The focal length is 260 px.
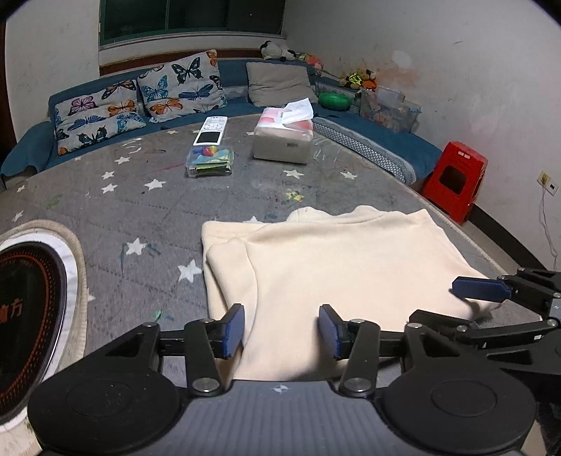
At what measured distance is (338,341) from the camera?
0.334ft

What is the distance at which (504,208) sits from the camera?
53.29 inches

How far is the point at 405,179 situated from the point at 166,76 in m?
1.708

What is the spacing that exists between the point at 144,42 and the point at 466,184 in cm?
277.2

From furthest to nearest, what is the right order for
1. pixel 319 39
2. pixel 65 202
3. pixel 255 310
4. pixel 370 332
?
pixel 319 39 > pixel 65 202 > pixel 255 310 > pixel 370 332

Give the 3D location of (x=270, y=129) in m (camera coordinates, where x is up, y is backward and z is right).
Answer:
(0.174, -0.358, -0.018)

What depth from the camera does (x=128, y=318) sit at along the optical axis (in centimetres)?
17.9

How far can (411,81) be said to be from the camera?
1.585 m

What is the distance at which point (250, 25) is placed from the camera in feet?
6.990

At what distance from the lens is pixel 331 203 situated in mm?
324

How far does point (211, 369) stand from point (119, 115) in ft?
5.937

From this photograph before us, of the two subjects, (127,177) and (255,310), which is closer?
(255,310)

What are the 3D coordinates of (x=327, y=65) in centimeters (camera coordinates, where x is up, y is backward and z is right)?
(184.1, -215.2, 45.9)

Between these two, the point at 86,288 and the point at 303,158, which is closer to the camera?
the point at 86,288

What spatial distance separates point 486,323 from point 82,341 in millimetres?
384

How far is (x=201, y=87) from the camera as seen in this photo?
157.6 centimetres

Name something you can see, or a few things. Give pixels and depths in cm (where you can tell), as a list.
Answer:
- tissue box (283, 139): 36.5 cm
- table (105, 218): 26.1 cm
- cream garment (337, 267): 21.1 cm
- remote (210, 131): 43.6 cm
- clear plastic case (210, 161)
- round induction cooktop (28, 316)

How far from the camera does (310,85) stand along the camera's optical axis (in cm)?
206.4
